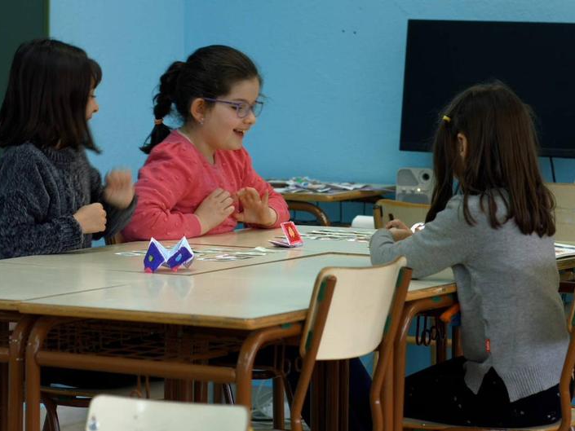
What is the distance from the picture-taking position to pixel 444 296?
4219mm

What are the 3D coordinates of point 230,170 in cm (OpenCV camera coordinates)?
(-20, -15, 613)

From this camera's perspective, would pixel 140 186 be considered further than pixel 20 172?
Yes

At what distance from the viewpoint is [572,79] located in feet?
27.2

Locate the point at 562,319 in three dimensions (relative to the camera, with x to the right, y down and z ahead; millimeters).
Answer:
(646, 245, 4209)

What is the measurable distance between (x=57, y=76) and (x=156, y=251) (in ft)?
2.67

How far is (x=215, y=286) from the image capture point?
12.2ft

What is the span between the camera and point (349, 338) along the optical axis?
11.7ft

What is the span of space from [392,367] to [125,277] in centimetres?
64

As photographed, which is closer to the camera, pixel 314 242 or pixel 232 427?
pixel 232 427

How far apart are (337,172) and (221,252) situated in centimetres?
459

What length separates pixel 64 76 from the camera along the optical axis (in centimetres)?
477

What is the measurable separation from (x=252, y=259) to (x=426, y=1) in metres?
4.57

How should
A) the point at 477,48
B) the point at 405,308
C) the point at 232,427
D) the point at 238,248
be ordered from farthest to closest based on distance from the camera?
the point at 477,48 → the point at 238,248 → the point at 405,308 → the point at 232,427

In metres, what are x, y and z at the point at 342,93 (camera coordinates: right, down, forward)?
(0.29, -0.64, 9.38)

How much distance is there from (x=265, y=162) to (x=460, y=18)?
145cm

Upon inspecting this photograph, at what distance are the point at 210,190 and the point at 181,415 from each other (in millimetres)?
3376

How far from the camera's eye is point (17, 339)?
3.43m

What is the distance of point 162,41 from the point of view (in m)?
9.40

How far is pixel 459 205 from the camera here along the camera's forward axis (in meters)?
4.14

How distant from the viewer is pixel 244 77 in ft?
19.0

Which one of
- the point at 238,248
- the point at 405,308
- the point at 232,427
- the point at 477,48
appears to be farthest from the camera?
the point at 477,48

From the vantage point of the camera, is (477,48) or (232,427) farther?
(477,48)
